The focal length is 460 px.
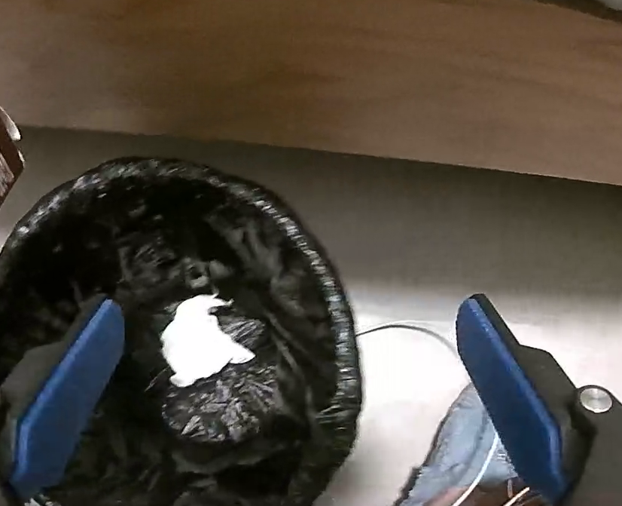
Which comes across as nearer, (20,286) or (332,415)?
(332,415)

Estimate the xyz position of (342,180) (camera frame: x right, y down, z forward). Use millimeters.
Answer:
(40, -92, 586)

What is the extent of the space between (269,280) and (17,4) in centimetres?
28.7

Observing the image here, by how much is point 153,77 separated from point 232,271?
0.716 feet

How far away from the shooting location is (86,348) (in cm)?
9.3

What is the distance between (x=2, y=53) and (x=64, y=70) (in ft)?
0.15

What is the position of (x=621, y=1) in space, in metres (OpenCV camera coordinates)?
(0.125, -0.092, 0.132)

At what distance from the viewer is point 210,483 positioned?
30.4 centimetres

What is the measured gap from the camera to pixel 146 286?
435 millimetres

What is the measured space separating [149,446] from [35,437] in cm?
39.4

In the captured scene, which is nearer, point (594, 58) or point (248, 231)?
point (594, 58)

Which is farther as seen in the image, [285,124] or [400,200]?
[400,200]

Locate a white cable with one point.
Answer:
[400,327]

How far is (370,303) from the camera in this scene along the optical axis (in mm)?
550

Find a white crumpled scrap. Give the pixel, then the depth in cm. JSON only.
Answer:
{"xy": [204, 338], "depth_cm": 44.7}

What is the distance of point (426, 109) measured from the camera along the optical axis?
0.844 ft

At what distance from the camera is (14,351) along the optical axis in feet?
1.03

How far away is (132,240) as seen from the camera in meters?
0.38

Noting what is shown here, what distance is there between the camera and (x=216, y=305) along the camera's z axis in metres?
0.45

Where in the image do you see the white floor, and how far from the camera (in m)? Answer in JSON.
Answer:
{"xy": [547, 232], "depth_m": 0.569}
